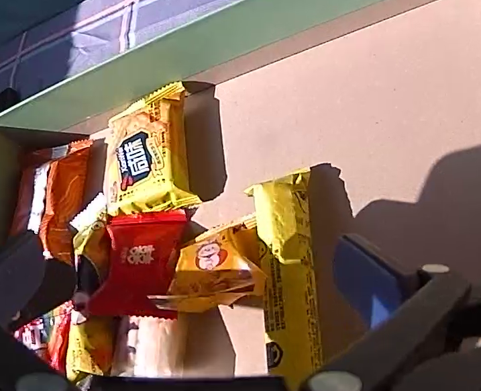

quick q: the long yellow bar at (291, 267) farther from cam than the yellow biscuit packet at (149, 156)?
No

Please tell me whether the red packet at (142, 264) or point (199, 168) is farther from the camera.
point (199, 168)

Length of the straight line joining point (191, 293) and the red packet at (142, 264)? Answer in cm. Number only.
4.4

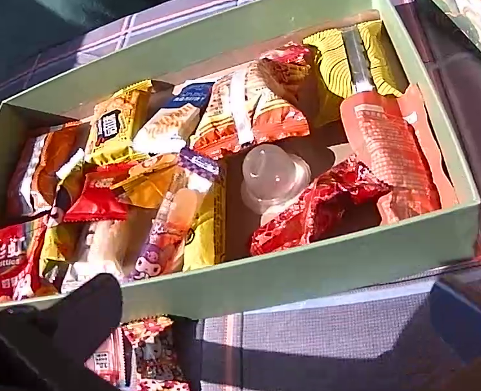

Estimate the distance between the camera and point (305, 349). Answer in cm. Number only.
25.4

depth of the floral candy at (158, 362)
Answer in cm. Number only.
26.8

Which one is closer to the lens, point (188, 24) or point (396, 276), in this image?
point (396, 276)

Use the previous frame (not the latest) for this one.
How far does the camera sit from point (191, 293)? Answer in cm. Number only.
23.1

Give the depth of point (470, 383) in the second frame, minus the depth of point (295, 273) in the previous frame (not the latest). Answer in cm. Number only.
-16.6

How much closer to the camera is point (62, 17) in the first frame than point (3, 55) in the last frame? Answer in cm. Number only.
17.1

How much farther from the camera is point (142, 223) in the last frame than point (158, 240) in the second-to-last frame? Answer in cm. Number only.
7.2

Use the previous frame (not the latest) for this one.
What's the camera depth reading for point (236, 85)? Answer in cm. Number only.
32.1

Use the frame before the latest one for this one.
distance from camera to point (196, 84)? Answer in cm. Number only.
32.7

